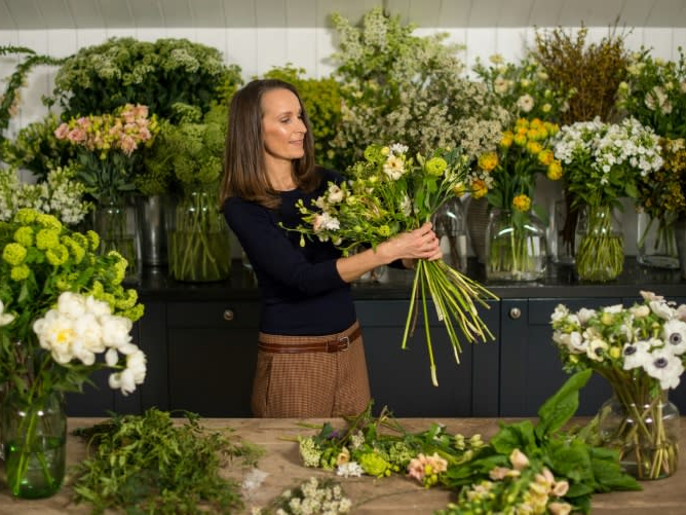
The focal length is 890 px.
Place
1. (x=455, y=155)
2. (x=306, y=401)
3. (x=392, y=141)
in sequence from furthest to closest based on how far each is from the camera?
(x=392, y=141) > (x=306, y=401) > (x=455, y=155)

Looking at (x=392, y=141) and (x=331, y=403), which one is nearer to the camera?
(x=331, y=403)

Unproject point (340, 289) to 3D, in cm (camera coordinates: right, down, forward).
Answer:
(-1, 9, 257)

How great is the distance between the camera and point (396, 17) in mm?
3616

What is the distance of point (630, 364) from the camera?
154 cm

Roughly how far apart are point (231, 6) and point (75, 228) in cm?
111

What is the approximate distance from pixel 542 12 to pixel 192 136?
1546 mm

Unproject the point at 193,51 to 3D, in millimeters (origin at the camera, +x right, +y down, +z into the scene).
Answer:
(-585, -805, 3496)

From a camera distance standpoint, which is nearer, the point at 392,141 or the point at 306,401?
the point at 306,401

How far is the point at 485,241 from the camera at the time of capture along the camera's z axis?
139 inches

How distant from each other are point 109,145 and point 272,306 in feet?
3.74

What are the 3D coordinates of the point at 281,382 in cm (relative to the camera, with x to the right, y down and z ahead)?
(-17, 35, 251)

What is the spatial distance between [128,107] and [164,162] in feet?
0.79

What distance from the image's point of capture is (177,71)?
3509 mm

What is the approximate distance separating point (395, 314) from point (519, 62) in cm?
128

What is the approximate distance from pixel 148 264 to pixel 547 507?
2573mm

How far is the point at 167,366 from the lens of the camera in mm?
3273

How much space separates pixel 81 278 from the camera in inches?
61.5

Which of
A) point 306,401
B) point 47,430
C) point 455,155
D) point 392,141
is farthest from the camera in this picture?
point 392,141

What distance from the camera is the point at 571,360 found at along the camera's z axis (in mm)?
1620

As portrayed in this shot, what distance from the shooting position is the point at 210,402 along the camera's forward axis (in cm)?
332

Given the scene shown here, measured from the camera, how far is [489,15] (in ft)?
12.1

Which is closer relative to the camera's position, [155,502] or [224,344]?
[155,502]
